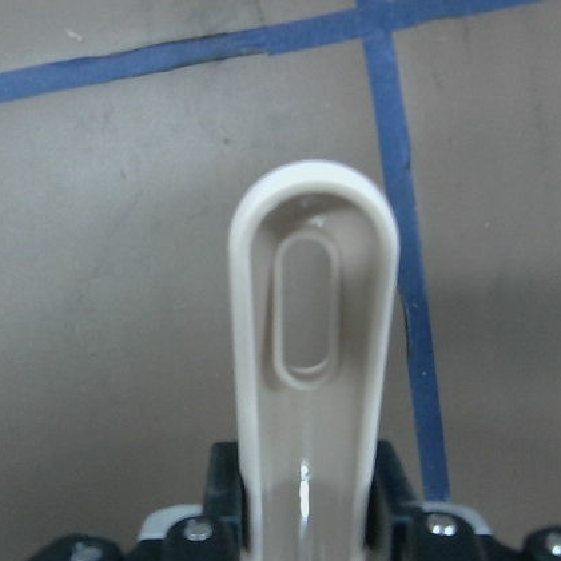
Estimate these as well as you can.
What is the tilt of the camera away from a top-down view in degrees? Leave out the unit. 7
